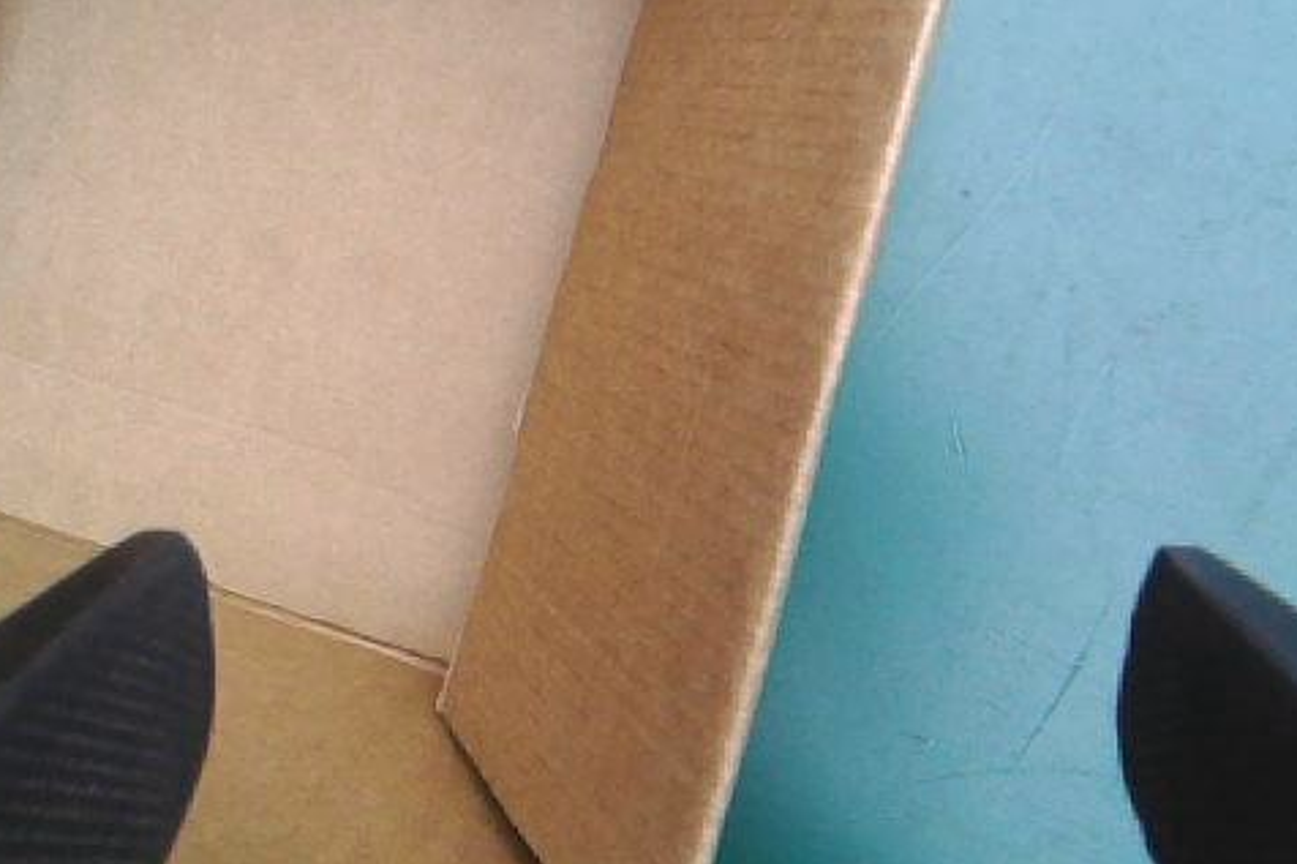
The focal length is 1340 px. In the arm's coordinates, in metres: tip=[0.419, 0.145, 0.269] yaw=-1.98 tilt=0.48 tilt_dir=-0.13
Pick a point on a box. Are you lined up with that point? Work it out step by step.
Box: pixel (382, 194)
Going straight down, the gripper lands at: (733, 551)
Error right in the image ≈ -0.092 m
Error up in the image ≈ 0.069 m
Image right, in the arm's axes = (cos(yaw), sin(yaw)) = (cos(-1.98), sin(-1.98)) = (-0.398, -0.917)
Image up, in the arm's axes = (-sin(yaw), cos(yaw)) = (0.917, -0.398)
Move = error right × image right + error up × image up = -0.092 × (-0.398, -0.917) + 0.069 × (0.917, -0.398) = (0.100, 0.057) m
Target = tip + move = (0.419, 0.145) + (0.100, 0.057) = (0.519, 0.202) m
Distance to move = √(0.100² + 0.057²) = 0.115 m
Lined up (within 0.02 m)? 0.115 ≥ 0.02, so no
